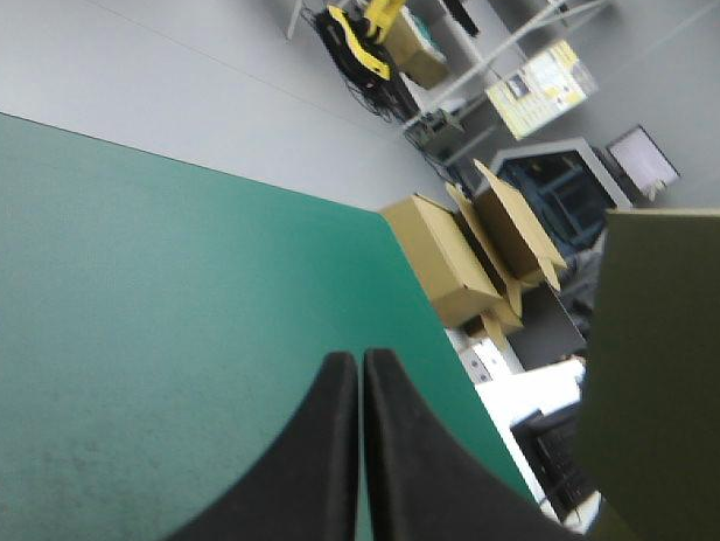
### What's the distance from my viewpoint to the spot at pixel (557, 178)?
374 cm

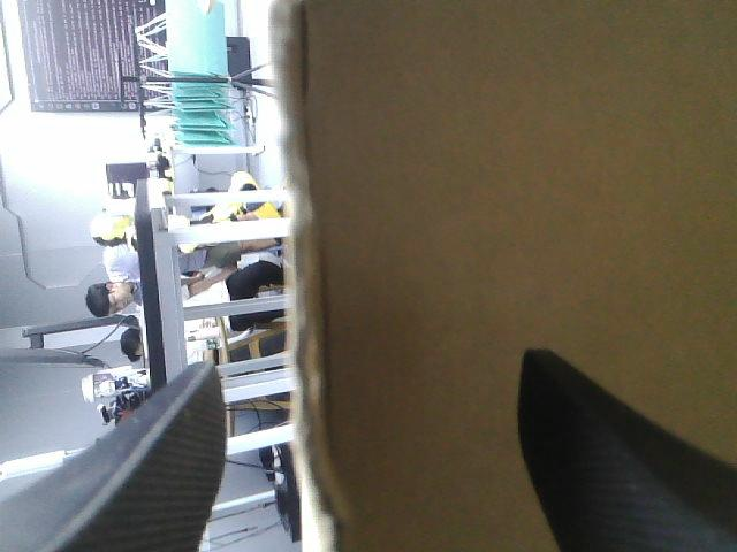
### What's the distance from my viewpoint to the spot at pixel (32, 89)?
500 cm

